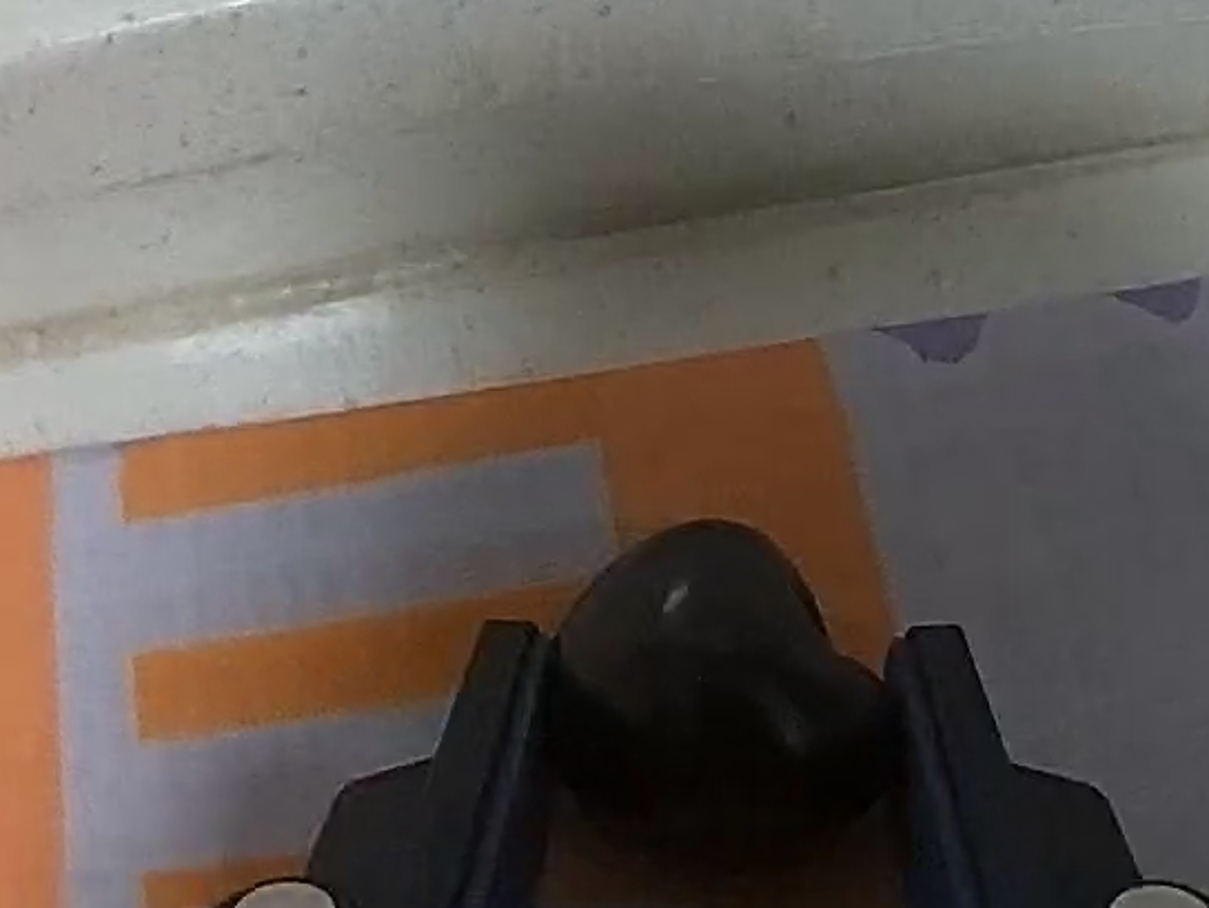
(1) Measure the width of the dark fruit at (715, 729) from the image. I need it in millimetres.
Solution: 25
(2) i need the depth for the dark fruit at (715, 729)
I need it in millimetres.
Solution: 104
